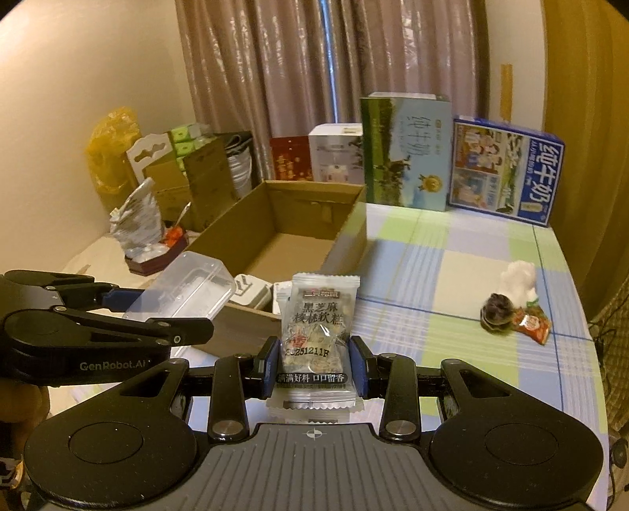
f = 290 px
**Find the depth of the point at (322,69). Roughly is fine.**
about 1.37 m

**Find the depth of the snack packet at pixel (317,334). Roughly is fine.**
about 0.13 m

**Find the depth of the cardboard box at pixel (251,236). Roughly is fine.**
about 0.58 m

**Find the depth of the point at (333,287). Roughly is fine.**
about 0.16 m

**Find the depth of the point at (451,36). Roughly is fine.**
about 1.05 m

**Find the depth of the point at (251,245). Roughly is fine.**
about 0.58 m

